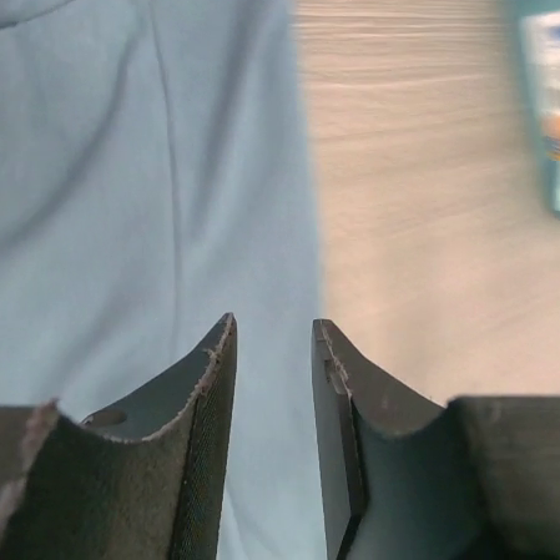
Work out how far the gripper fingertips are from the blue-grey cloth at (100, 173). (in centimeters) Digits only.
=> 15.0
